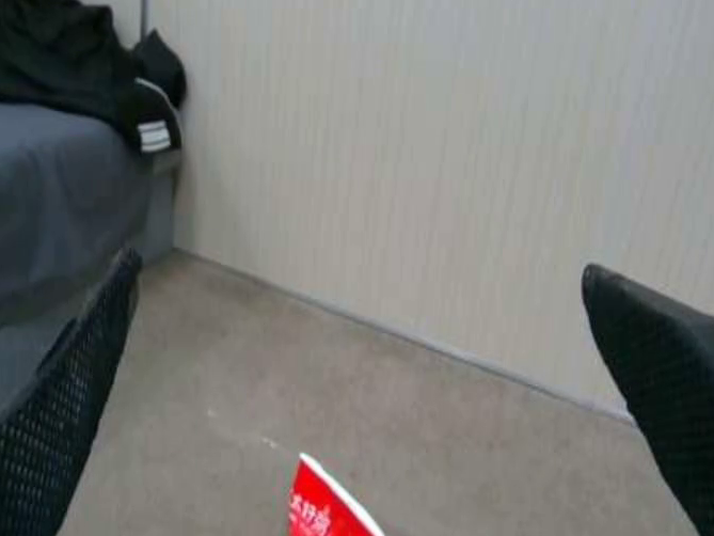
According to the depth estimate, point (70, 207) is eighty-eight centimetres from the camera.
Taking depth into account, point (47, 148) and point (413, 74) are sixty-eight centimetres apart.
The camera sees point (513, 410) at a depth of one hundred one centimetres.
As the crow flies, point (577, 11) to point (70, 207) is ninety-three centimetres.
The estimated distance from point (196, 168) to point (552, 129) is eighty centimetres.
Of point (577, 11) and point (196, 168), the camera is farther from point (196, 168).
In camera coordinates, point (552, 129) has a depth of one hundred centimetres.
